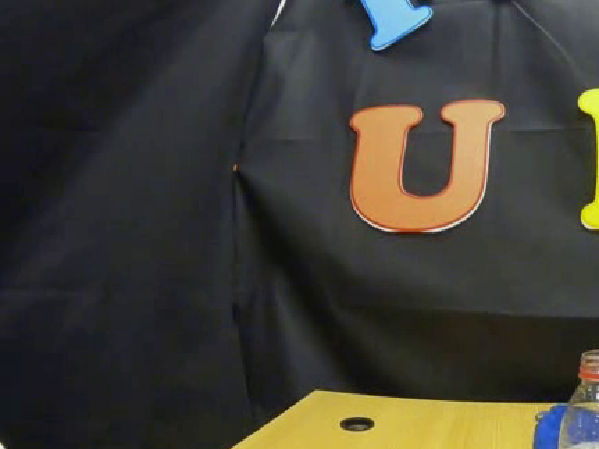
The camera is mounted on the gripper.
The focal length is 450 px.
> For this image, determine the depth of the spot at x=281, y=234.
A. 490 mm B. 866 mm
B.
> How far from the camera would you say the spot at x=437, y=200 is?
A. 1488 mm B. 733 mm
B.
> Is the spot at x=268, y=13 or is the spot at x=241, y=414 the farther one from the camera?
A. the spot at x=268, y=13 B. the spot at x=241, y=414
A.
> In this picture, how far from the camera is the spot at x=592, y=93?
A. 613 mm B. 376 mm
A.
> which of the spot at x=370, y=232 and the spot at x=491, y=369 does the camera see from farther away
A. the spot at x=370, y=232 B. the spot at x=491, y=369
A.
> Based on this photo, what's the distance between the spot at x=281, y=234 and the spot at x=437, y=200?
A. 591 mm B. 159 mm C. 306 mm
C.
